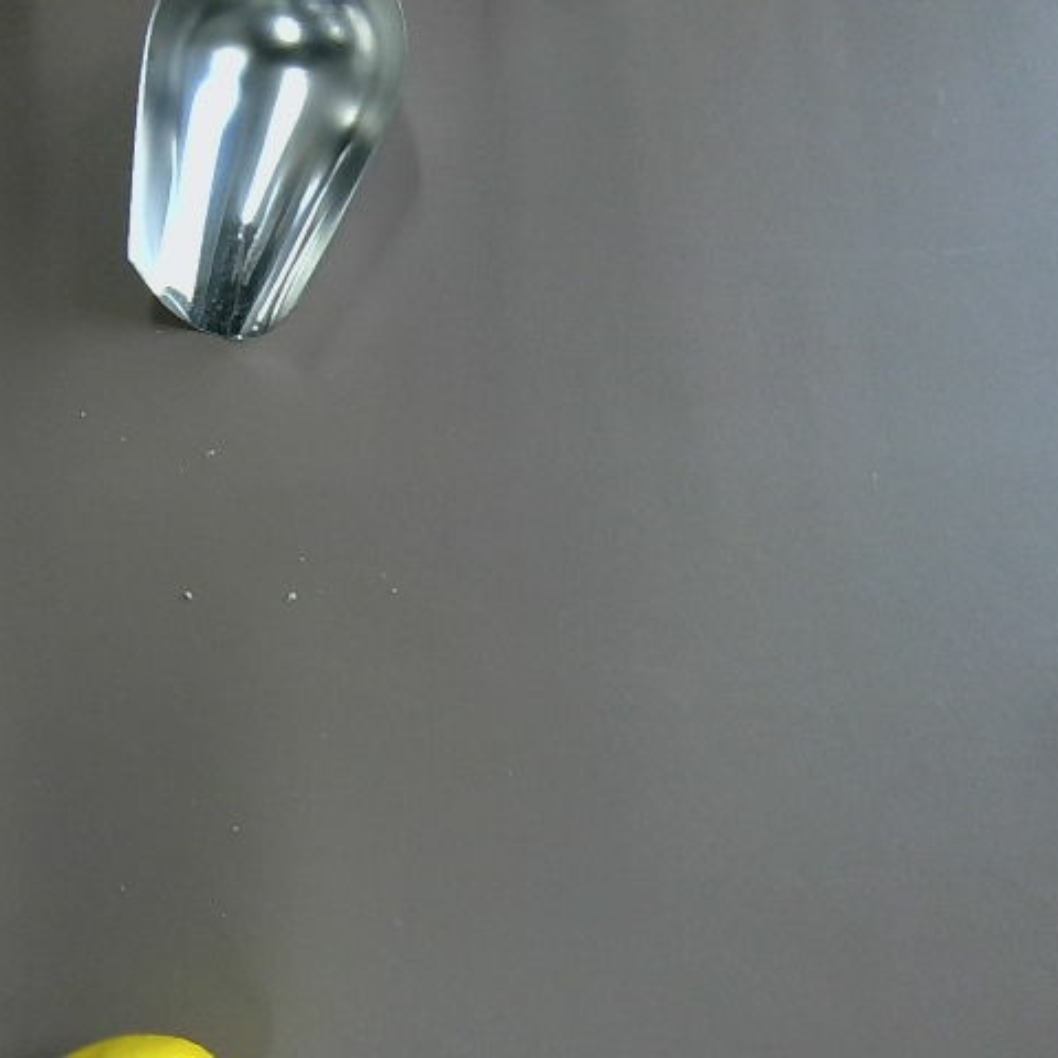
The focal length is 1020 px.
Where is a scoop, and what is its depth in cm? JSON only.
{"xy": [270, 98], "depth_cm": 38.5}
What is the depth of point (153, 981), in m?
0.367
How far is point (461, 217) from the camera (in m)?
0.400
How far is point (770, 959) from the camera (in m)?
0.358
